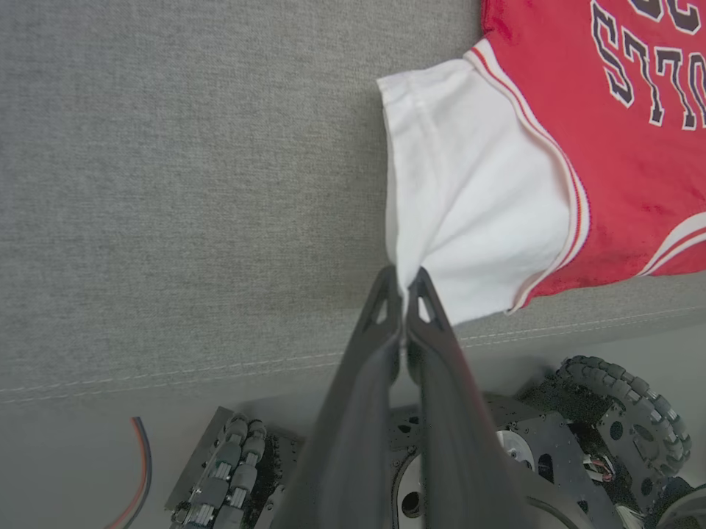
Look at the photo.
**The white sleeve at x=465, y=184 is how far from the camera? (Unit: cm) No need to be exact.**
14 centimeters

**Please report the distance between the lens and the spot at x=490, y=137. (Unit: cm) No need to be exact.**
15 centimeters

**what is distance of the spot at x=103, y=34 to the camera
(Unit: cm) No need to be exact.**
15 centimeters

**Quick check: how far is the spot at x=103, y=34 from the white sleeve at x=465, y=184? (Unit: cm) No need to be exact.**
16 centimeters

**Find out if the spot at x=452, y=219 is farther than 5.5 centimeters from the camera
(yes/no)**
yes

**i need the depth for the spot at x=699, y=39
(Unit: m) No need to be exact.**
0.22 meters

